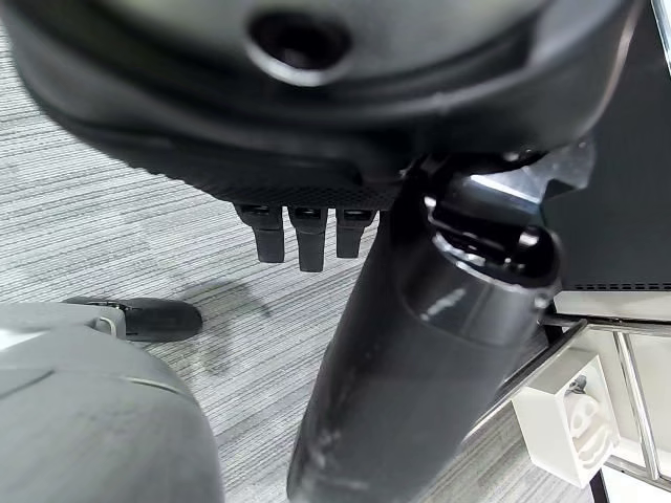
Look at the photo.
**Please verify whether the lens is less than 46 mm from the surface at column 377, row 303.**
no

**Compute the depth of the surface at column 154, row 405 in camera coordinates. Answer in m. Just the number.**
0.144

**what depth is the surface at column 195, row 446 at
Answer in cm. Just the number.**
13.8

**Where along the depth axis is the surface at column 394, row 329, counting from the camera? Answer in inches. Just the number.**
2.5

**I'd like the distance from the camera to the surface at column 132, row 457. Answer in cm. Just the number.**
11.1

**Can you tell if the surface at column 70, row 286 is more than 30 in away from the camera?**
no

